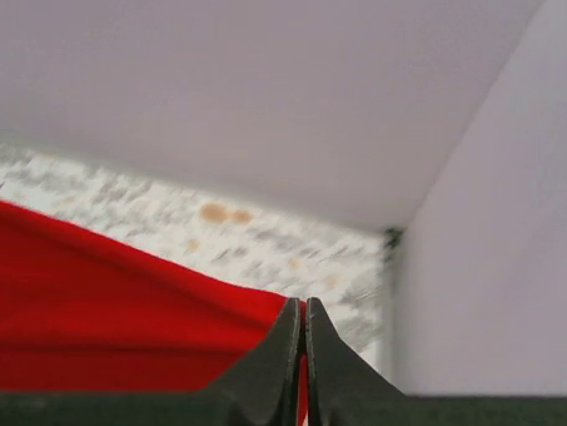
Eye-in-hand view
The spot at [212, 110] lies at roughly 668 mm from the camera.
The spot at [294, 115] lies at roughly 660 mm from the camera.
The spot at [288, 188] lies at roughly 743 mm from the camera.
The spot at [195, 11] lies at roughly 583 mm from the camera.
